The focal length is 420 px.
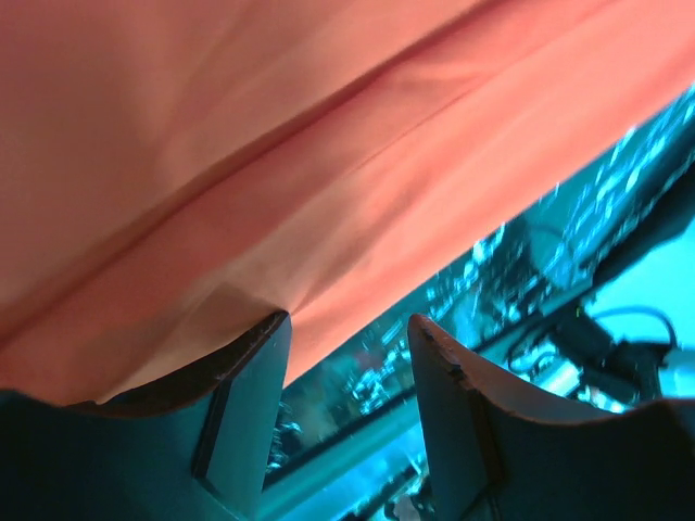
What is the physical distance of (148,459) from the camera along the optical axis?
5.3 cm

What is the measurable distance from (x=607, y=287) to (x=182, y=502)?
0.653m

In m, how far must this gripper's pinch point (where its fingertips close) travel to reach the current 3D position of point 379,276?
0.030

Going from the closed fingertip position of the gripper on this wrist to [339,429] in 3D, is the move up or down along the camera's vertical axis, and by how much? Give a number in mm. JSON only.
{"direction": "down", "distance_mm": 109}

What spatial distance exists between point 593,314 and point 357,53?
679 millimetres

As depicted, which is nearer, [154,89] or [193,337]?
[154,89]

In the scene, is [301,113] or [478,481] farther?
[301,113]

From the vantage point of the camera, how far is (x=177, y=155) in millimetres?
85

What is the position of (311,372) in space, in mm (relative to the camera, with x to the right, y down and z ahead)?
(-19, 53, 208)

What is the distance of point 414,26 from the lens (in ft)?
0.316

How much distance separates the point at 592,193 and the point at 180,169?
27.1 centimetres

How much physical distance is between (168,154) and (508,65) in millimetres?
100

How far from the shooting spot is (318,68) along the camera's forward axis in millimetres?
89

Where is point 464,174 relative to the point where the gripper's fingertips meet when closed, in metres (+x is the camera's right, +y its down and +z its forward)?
(0.043, -0.051, 0.001)

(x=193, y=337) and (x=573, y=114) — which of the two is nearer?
(x=193, y=337)

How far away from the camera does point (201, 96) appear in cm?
7.9

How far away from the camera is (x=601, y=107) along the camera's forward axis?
176mm

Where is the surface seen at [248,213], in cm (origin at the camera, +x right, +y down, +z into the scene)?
(-2.5, -1.3, 10.6)

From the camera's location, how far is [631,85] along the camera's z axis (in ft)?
0.575

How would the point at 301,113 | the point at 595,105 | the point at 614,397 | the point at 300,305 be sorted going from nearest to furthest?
the point at 301,113, the point at 300,305, the point at 595,105, the point at 614,397

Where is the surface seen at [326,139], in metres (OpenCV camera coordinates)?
(-0.006, -0.031, 0.104)

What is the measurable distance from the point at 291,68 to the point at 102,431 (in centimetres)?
7.2

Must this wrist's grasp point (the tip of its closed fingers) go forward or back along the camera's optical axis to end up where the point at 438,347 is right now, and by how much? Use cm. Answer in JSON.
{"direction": "back", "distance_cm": 4.5}

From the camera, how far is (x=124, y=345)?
111 mm

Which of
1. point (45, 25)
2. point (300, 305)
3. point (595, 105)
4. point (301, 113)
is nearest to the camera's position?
point (45, 25)

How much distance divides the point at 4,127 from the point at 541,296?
44.1cm

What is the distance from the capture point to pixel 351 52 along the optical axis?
0.091m
